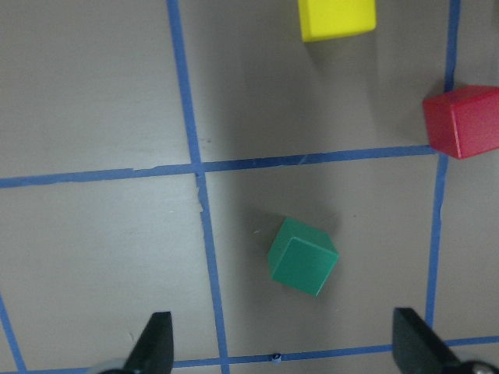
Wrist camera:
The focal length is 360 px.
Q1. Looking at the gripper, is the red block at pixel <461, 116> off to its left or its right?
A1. Right.

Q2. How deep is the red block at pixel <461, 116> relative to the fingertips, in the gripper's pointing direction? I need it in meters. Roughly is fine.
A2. Looks like 0.15 m.

